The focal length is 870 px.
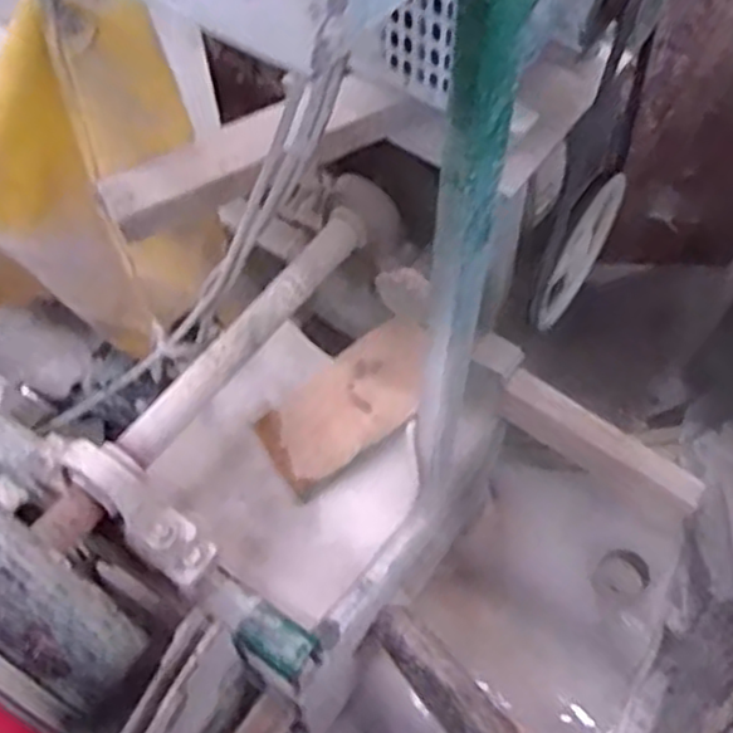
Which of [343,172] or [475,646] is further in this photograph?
[475,646]

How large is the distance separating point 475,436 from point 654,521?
0.512 metres

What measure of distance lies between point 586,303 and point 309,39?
61.77 inches

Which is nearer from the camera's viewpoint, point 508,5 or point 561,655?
point 508,5

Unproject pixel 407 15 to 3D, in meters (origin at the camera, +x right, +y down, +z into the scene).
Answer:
(0.039, -0.325, 0.820)

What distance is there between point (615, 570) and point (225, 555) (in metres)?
0.703

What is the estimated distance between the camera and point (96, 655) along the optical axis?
713 millimetres

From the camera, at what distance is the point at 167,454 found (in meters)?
1.093

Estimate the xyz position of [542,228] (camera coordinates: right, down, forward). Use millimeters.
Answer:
(212, -166, 1048)

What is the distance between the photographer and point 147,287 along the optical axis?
101.5 centimetres

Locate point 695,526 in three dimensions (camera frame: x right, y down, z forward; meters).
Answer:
(0.549, 0.266, 1.427)

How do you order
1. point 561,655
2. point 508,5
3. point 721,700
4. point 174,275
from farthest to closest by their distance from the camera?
point 561,655 → point 721,700 → point 174,275 → point 508,5

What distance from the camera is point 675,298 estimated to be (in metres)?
1.759

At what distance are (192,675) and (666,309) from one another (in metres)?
1.326

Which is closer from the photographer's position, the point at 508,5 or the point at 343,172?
the point at 508,5

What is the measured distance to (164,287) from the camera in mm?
1018

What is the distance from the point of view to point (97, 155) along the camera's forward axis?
2.831 feet

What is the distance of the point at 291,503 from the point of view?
104.4 centimetres

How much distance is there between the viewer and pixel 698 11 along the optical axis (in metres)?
1.223

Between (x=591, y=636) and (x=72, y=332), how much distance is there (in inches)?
44.66

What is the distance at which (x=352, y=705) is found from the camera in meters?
1.290

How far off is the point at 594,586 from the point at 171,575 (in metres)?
0.813

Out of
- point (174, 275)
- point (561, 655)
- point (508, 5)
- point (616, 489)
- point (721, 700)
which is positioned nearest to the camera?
point (508, 5)
